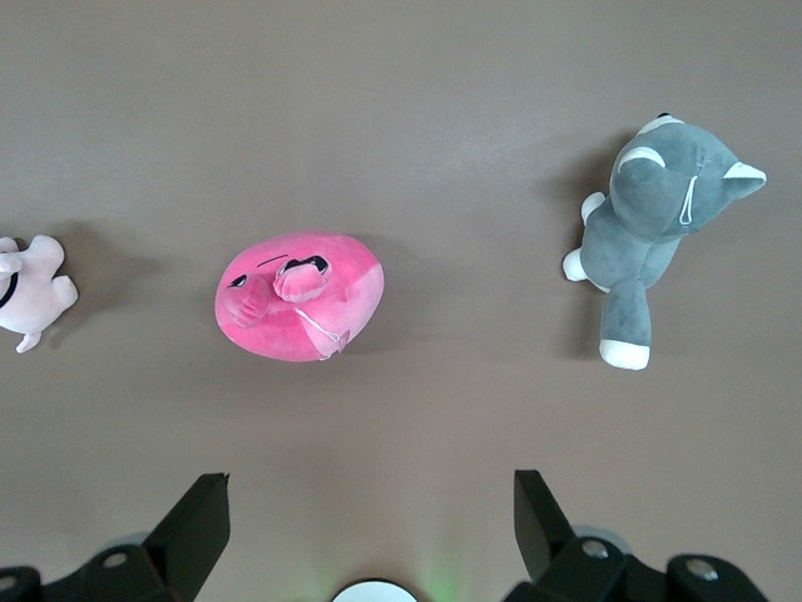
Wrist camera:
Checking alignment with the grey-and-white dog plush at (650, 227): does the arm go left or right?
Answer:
Right.
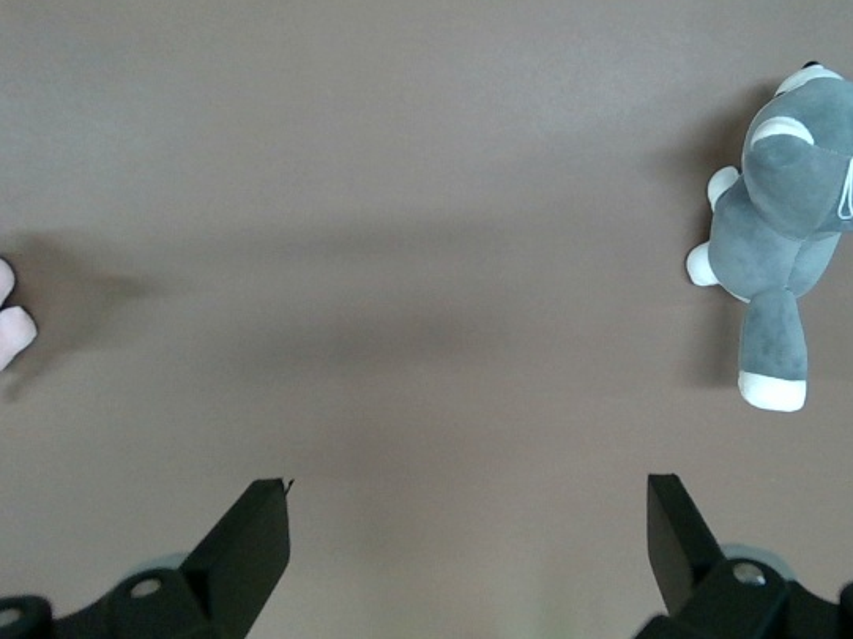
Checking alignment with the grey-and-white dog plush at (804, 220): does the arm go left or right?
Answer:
Right.
